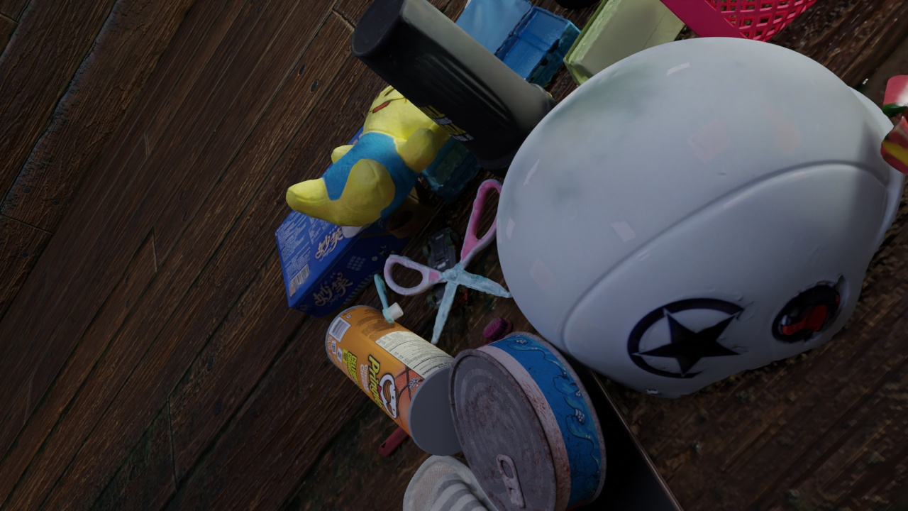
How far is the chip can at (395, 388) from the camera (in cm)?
60.7
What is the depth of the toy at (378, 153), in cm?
68.6
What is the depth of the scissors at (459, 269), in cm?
63.7
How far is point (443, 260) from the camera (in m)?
0.65
